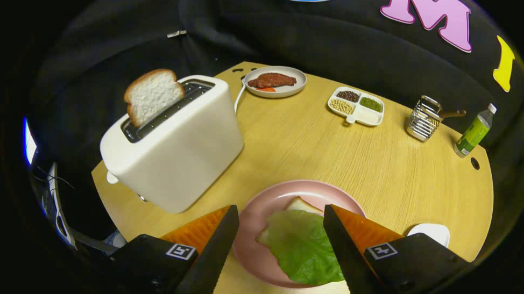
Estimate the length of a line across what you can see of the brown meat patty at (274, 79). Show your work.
Physical size ≈ 15.2 cm
Edges: (247, 82), (294, 77)
Size in the image = √((294 - 247)² + (82 - 77)²) = 47 px
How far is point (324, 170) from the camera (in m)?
0.312
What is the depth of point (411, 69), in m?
0.428
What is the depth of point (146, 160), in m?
0.147
